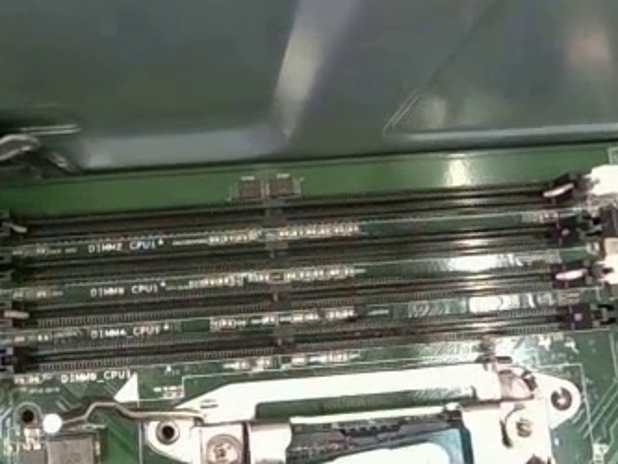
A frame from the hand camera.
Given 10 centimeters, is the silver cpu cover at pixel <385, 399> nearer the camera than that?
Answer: no
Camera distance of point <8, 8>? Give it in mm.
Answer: 103 millimeters
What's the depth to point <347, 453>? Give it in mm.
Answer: 168 millimeters
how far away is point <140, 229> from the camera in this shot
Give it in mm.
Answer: 174 millimeters
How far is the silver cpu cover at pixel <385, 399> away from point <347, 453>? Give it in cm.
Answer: 1.6 centimeters
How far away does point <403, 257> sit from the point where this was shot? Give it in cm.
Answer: 18.3 centimeters
